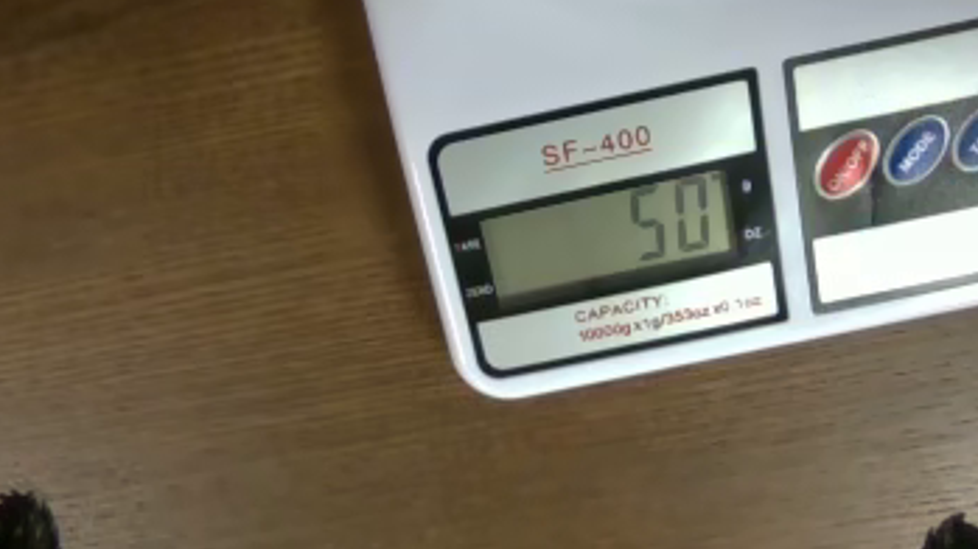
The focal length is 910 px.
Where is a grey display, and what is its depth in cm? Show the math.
Position in the image: (623, 231)
Edges: (491, 261), (729, 209)
Size in pixels = sqrt((729 - 491)^2 + (261 - 209)^2) = 244 px
Physical size: about 5.1 cm
Depth = focal length * physical size / size in pixels = 910 * 5.1 / 244 = 19.0 cm
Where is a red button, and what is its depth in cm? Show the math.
Position in the image: (853, 155)
Edges: (825, 198), (869, 133)
Size in pixels = sqrt((869 - 825)^2 + (198 - 133)^2) = 78 px
Physical size: about 1.6 cm
Depth = focal length * physical size / size in pixels = 910 * 1.6 / 78 = 18.7 cm
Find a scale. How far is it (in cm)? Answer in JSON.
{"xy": [772, 96], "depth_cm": 18.5}
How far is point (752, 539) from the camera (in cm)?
22.5
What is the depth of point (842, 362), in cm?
21.6
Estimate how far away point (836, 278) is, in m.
0.196
